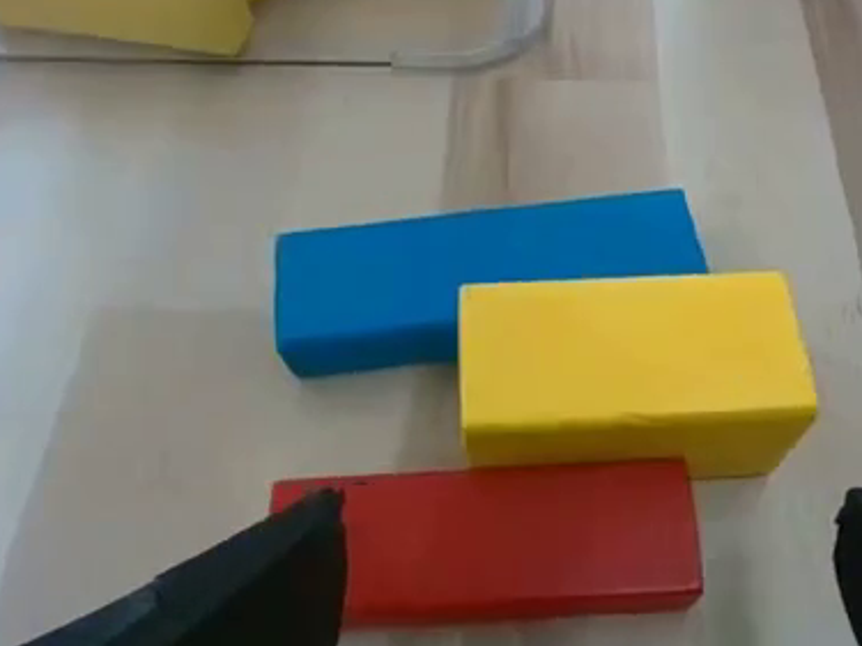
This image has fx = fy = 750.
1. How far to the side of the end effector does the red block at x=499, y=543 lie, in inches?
left: 0.6
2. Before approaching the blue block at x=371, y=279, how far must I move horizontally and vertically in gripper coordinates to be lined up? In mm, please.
left: 43, then up: 24
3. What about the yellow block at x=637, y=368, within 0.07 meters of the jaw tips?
yes
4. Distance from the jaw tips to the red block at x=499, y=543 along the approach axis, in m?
0.017
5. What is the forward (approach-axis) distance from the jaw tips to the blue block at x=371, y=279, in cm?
5.6
